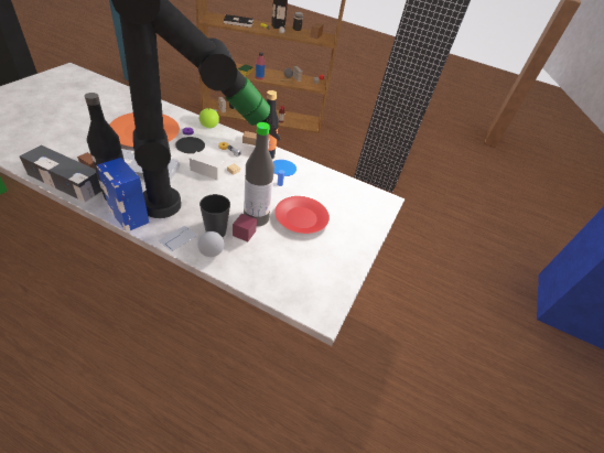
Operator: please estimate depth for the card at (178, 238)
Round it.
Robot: 1.01 meters
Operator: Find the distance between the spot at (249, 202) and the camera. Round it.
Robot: 1.03 meters
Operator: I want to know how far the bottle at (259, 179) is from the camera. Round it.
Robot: 0.97 meters
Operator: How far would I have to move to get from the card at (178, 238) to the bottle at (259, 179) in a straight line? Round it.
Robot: 0.28 meters
